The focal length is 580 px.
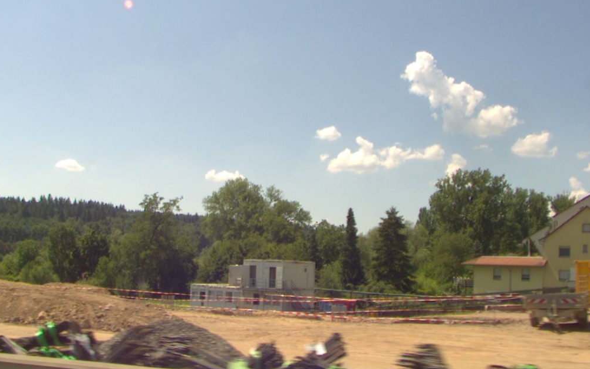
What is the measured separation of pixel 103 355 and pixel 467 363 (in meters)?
8.94

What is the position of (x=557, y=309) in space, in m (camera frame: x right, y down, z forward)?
(8.55, 4.00, 20.02)

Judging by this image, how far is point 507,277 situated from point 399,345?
213ft

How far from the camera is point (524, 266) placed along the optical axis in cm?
7523

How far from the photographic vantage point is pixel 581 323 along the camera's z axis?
2097 cm

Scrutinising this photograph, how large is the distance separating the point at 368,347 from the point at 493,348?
3423 millimetres

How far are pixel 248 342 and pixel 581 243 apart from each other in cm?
6637

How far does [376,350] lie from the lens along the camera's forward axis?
1590 cm

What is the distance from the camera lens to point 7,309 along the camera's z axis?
21.0m

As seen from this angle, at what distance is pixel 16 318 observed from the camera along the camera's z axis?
20.0 meters

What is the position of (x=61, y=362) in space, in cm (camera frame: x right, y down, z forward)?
(-349, 253, 807)

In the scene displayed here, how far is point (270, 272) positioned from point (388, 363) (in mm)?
44639

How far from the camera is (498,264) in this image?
3032 inches

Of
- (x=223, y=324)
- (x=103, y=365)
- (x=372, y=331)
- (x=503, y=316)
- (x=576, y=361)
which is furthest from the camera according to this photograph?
(x=503, y=316)

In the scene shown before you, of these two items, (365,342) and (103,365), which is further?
(365,342)

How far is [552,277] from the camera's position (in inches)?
2926

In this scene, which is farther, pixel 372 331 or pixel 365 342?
pixel 372 331

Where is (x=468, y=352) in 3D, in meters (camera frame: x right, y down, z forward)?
(4.63, 4.38, 16.01)

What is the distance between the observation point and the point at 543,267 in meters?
74.1

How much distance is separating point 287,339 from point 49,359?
417 inches

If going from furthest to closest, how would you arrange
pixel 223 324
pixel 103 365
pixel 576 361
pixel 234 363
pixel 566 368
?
pixel 223 324 → pixel 576 361 → pixel 566 368 → pixel 234 363 → pixel 103 365

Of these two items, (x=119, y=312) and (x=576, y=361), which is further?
(x=119, y=312)

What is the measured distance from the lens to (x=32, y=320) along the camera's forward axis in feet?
64.6
